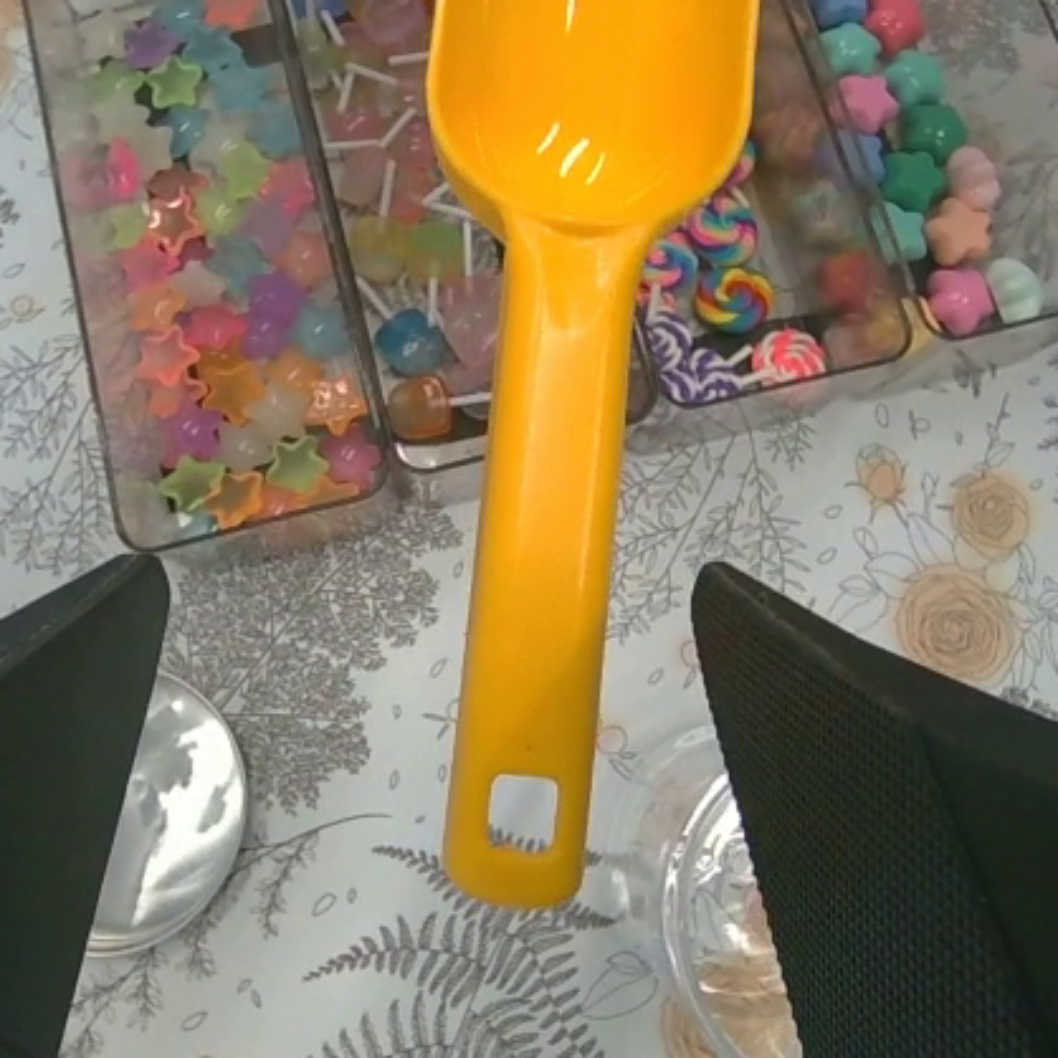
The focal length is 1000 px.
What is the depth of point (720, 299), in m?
0.35
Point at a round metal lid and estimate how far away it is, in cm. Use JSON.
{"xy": [183, 816], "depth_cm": 31.6}
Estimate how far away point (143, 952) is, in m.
0.31
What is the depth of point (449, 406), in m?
0.34
